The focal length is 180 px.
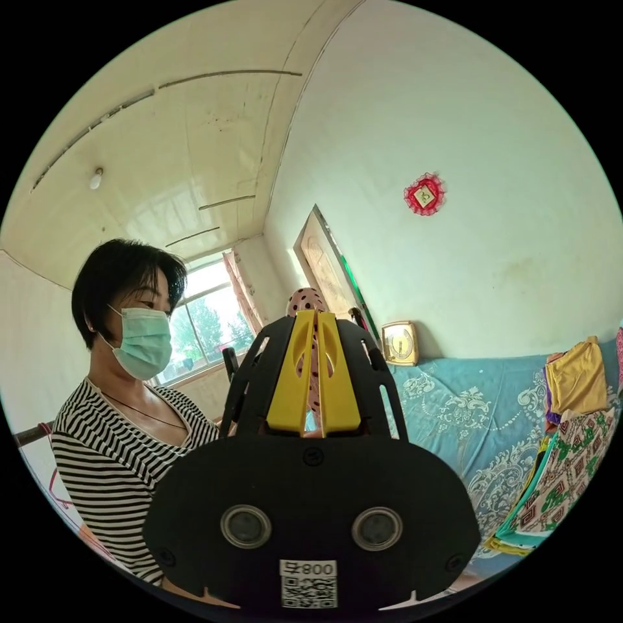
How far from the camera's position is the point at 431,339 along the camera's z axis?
4.074 ft

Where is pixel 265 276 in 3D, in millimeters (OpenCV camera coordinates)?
(-1017, -877, 3665)

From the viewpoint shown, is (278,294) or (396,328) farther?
(278,294)

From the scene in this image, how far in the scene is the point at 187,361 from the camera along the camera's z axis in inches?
125.88

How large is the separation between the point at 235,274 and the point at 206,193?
5.798 ft

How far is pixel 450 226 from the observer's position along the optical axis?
2.634 feet

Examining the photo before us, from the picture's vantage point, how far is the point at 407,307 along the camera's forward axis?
1343 mm

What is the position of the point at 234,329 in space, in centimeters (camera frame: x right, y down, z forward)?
(-164.4, 24.7, 356.2)

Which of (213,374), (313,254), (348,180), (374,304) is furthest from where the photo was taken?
(213,374)

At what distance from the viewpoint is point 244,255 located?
3.58 metres

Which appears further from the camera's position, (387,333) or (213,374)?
(213,374)

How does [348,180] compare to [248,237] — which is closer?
[348,180]

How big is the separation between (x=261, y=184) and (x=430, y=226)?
248.8 cm

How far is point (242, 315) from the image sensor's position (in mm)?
3622

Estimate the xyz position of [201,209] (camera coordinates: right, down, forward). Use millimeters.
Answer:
(-1686, -1620, 2141)

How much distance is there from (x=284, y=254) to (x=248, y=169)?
159.1 cm

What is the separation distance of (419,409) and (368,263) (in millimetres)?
1232

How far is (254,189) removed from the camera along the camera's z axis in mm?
2288

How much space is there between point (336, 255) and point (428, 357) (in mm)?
1322

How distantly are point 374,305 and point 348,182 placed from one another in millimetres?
1157

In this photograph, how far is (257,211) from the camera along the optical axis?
2.90 meters

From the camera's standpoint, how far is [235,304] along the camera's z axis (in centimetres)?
365.2

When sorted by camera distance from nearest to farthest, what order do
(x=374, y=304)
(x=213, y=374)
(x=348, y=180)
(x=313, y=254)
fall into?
1. (x=348, y=180)
2. (x=374, y=304)
3. (x=313, y=254)
4. (x=213, y=374)
